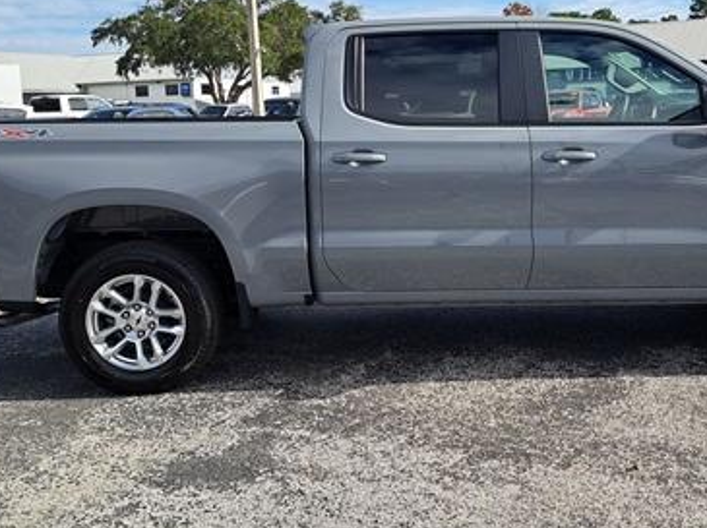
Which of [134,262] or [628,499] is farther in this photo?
[134,262]

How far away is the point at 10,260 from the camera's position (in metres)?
4.90

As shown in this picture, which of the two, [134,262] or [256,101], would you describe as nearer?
[134,262]

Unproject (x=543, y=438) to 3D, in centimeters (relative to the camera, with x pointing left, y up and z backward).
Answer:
(-87, -80, -406)

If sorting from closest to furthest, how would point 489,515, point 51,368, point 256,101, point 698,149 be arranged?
point 489,515, point 698,149, point 51,368, point 256,101

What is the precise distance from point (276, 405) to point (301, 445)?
59cm

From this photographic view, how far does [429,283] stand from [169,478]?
5.50ft

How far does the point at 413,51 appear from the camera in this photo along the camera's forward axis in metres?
4.83

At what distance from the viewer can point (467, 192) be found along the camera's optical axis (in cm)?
465

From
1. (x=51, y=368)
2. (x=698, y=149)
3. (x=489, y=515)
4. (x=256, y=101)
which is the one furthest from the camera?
(x=256, y=101)

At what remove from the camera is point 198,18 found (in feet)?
130

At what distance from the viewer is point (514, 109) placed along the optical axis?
4.68 meters

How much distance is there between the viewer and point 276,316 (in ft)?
21.7

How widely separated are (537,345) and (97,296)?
8.48ft

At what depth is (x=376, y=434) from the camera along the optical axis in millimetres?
4234

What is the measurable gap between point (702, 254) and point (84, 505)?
3.24m

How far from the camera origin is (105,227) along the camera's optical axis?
196 inches

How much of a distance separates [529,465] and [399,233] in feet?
4.84

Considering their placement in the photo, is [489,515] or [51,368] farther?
[51,368]

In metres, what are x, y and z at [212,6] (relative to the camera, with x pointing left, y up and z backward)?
(6.18, 11.35, -39.66)

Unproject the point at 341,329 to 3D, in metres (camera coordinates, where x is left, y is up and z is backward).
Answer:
(0.07, -0.45, -6.11)

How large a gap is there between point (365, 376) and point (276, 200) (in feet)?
3.74

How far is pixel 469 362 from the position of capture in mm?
5213
